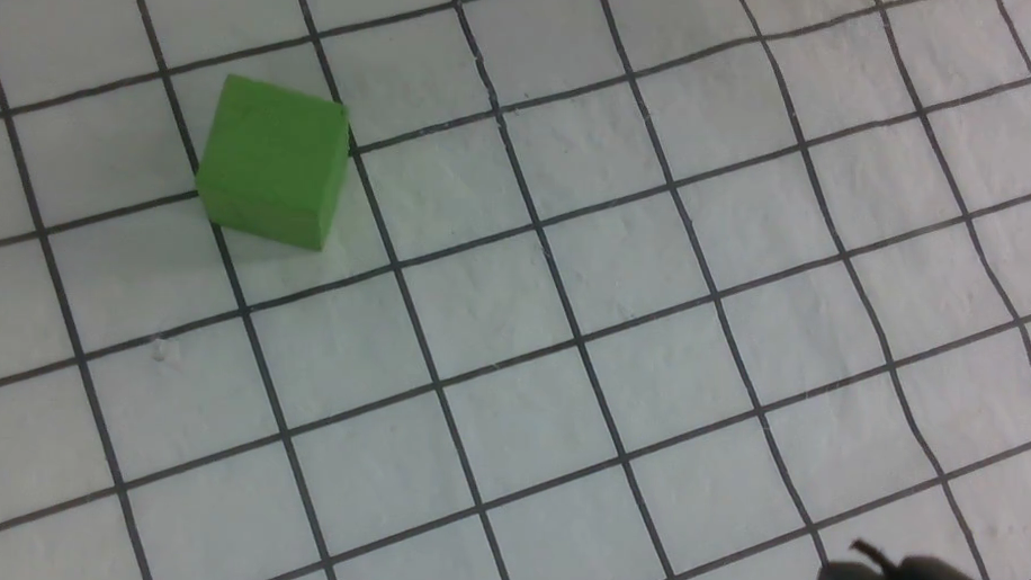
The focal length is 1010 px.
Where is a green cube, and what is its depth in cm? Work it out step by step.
Location: (271, 160)
Edges: (255, 234), (295, 89)
Size in pixels = √((295 - 255)² + (234 - 89)²) = 150 px
Actual size ≈ 4.6 cm
Depth = focal length · actual size / size in pixels = 1010 · 4.6 / 150 = 31.0 cm
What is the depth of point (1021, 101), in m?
0.371
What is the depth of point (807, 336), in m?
0.338
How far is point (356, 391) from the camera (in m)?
0.312
